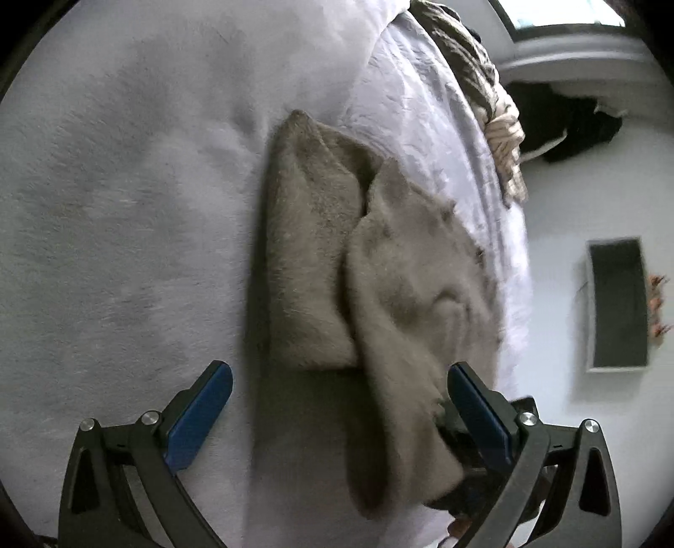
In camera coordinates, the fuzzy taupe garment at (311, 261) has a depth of 13.9 cm.
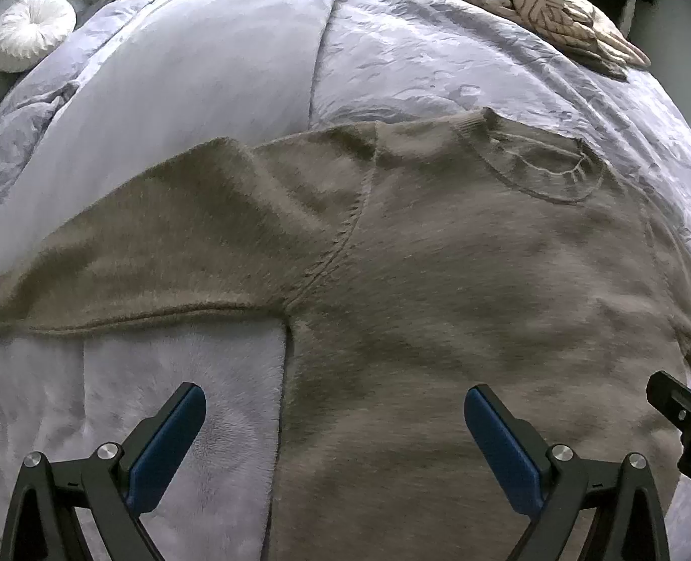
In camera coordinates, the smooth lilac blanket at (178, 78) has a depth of 25.4 cm.
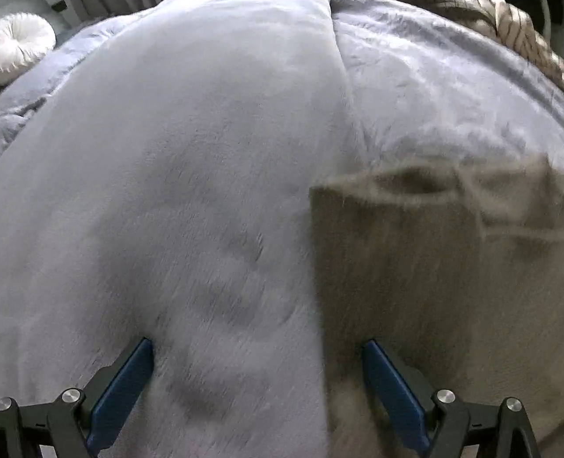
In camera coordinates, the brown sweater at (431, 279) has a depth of 11.4 cm.
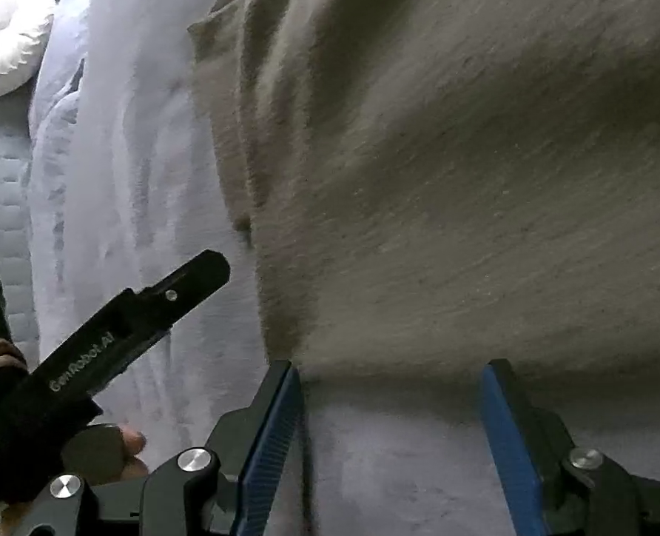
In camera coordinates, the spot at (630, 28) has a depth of 9.0 cm.
